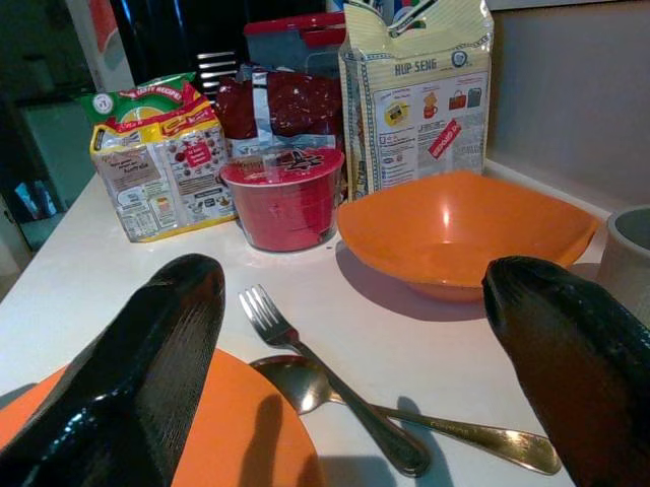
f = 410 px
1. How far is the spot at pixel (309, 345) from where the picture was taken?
About 30.7 centimeters
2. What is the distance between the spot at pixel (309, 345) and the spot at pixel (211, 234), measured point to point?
About 23.9 centimeters
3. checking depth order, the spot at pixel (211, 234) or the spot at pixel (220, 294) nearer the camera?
The spot at pixel (220, 294)
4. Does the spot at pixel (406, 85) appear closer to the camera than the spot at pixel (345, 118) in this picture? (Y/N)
Y
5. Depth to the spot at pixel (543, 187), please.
About 44.0 centimeters
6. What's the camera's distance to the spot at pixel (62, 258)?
About 47.8 centimeters
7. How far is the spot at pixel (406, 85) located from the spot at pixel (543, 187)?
About 18.5 centimeters
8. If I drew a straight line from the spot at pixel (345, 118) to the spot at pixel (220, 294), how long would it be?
About 39.9 centimeters
